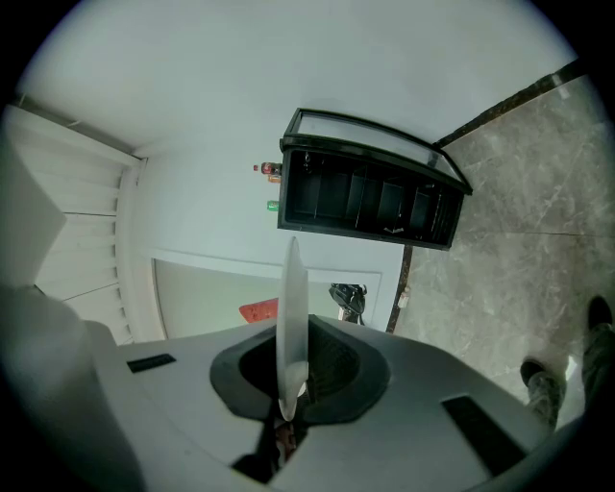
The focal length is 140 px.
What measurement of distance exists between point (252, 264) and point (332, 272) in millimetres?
609

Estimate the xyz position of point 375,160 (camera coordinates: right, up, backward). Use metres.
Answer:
(0.306, 0.371, -0.553)

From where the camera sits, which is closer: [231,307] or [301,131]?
[301,131]

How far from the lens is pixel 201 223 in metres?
0.99

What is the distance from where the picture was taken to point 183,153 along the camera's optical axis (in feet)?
2.87

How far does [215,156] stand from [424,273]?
1.80 metres

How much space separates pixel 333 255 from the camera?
3.436ft

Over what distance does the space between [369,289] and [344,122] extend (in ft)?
3.86

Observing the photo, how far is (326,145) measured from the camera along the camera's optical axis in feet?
1.70

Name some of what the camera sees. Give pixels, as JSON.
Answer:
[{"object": "plate", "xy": [290, 328]}]

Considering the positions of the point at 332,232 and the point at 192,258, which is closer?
the point at 332,232

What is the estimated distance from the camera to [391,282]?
1.08 metres

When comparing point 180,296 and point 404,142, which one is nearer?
point 404,142

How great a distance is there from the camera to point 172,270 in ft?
3.47

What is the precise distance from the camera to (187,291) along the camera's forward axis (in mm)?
1083

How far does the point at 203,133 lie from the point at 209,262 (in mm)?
1050

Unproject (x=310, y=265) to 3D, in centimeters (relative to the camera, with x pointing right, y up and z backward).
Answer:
(3.6, -15.2, -105.8)

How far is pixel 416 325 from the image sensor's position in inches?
34.99
